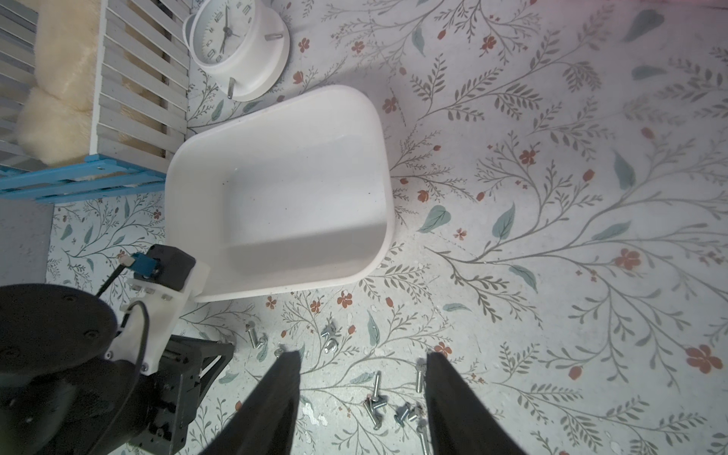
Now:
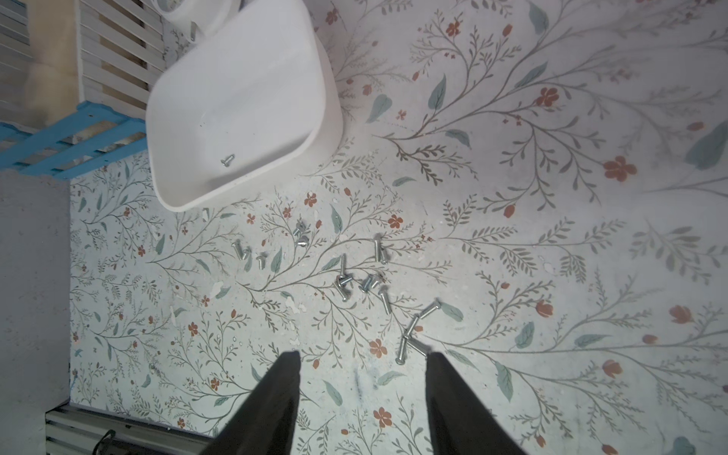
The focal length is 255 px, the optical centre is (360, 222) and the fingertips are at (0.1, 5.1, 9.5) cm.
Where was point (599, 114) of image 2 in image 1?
[685, 293]
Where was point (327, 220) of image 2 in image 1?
[362, 328]
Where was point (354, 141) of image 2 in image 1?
[402, 248]
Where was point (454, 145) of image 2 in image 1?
[518, 283]
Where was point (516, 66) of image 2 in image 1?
[596, 217]
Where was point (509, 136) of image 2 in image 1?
[581, 290]
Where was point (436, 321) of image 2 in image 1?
out of view
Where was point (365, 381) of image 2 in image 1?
out of view
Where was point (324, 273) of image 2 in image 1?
[353, 387]
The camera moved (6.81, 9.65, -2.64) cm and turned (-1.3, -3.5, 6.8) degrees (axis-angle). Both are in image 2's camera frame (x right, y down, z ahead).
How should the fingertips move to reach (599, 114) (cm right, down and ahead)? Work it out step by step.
Same point in image 1: (685, 293)
Lens distortion: small, but non-square pixels can throw off triangulation
Depth ≈ 20.3 cm
Right of the camera ≈ 19.1 cm
Down from the camera ≈ -8.1 cm
Offset = (right, down, depth) − fingertips = (19.1, -8.1, 20.3) − (0.1, 5.1, 9.5) = (19.0, -13.2, 10.8) cm
Between the fingers? no
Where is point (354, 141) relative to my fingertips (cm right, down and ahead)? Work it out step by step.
Same point in image 1: (402, 248)
Lens distortion: small, but non-square pixels can throw off triangulation
Depth ≈ 28.4 cm
Right of the camera ≈ -0.7 cm
Down from the camera ≈ -8.4 cm
Offset = (right, down, depth) − fingertips = (-0.7, -8.4, 28.4) − (0.1, 5.1, 9.5) = (-0.8, -13.5, 18.9) cm
Between the fingers? no
